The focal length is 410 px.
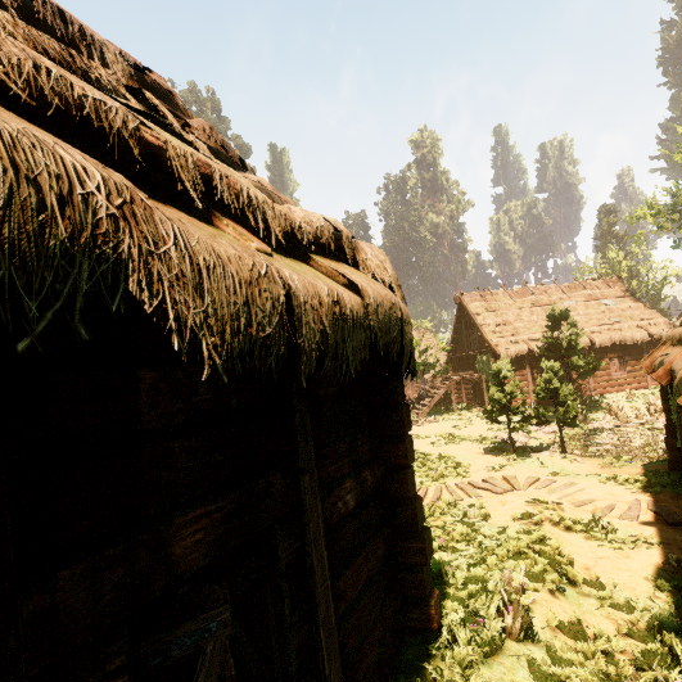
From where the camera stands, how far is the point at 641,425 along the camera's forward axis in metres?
19.2

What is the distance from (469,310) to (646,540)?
2052cm

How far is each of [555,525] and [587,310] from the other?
22641mm

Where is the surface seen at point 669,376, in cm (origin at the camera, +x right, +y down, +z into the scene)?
(607, 67, 716)

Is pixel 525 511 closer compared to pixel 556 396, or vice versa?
pixel 525 511

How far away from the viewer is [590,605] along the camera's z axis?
19.1 ft

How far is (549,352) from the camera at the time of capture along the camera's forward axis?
883 inches

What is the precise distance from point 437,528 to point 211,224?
8.51 metres

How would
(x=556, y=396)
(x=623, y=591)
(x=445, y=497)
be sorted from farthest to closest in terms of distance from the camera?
(x=556, y=396), (x=445, y=497), (x=623, y=591)

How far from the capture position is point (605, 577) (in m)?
6.52

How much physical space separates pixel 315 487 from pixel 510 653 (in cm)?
327

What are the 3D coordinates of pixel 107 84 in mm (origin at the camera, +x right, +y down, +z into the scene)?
(-1413, -1555, 2720)

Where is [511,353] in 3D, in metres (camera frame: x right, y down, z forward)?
(10.20, 0.81, 23.79)

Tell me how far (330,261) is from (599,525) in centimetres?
860

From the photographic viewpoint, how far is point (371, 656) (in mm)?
3657

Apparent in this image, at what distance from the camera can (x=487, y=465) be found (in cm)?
1392

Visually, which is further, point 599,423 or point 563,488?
point 599,423

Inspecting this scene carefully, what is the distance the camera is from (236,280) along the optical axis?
1.61m

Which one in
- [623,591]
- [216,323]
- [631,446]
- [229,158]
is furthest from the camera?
[631,446]

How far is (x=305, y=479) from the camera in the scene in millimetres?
2978

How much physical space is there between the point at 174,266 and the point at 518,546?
7.62m

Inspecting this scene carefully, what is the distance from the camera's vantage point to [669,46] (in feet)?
257

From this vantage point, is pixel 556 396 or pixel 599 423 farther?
pixel 599 423
